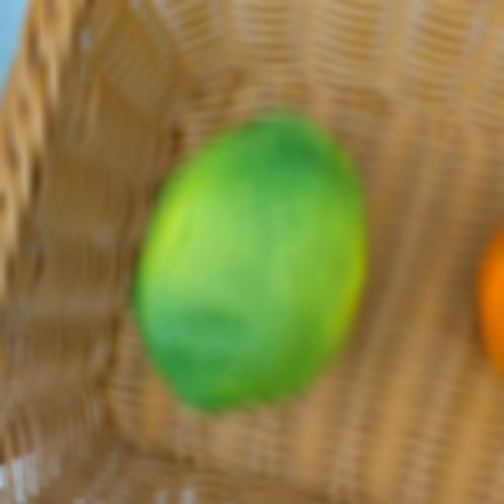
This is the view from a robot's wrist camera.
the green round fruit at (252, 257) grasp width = 0.06m
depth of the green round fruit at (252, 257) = 0.19m
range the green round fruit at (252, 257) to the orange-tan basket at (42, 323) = 0.06m
